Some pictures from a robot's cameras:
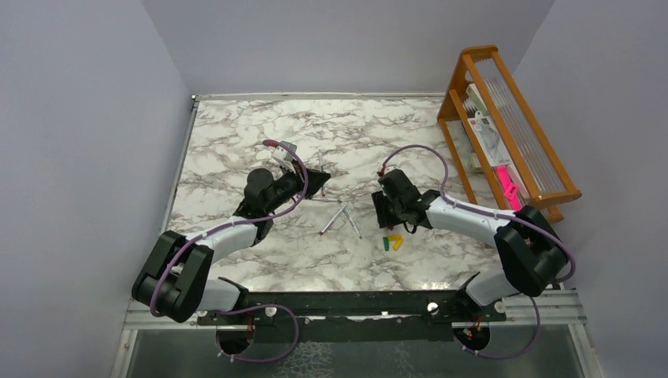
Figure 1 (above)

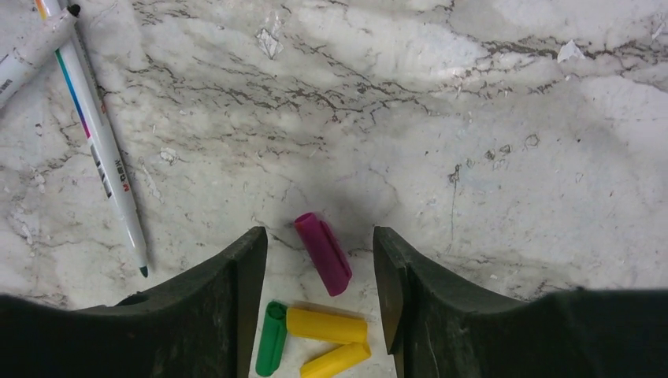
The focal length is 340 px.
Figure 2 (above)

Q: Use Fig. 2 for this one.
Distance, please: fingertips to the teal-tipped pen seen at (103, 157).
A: Close to 4.0 inches.
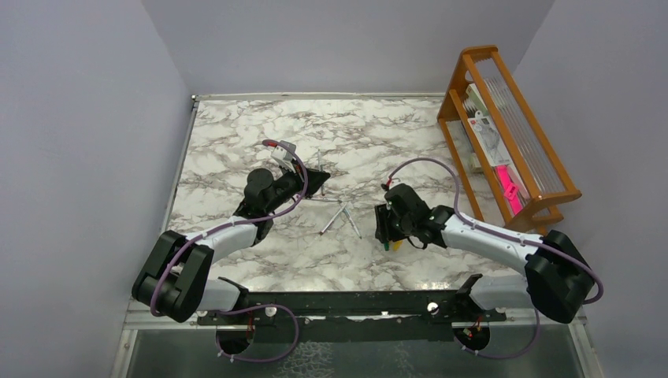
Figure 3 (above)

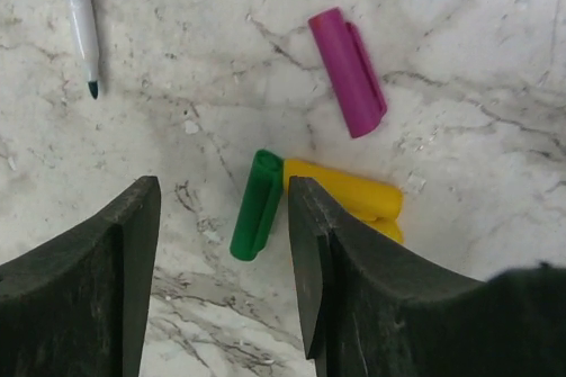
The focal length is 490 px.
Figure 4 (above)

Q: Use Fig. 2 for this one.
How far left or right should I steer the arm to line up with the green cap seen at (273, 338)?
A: Looks like 1.0 inches to the left.
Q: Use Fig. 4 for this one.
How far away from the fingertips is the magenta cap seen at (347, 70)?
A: Estimated at 2.1 inches.
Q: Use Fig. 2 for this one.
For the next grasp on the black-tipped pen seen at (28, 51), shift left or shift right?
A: Confirmed: left.
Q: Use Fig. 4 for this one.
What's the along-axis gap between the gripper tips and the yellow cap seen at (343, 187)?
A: 0.4 inches more.
